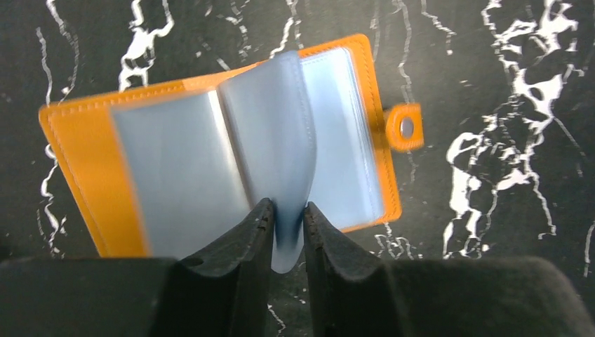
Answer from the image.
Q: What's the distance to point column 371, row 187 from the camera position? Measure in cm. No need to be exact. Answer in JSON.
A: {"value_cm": 17}
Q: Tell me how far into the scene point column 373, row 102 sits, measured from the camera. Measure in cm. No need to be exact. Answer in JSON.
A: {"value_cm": 17}
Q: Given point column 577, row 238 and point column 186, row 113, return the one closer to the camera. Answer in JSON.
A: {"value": "point column 186, row 113"}
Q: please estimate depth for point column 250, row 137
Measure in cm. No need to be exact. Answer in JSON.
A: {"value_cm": 16}
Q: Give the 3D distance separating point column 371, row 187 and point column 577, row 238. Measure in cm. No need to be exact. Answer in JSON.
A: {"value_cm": 14}
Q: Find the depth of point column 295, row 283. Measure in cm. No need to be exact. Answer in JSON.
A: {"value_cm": 19}
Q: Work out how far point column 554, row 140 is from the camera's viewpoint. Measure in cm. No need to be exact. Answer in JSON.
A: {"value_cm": 17}
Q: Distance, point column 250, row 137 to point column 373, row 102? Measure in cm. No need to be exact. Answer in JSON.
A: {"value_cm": 7}
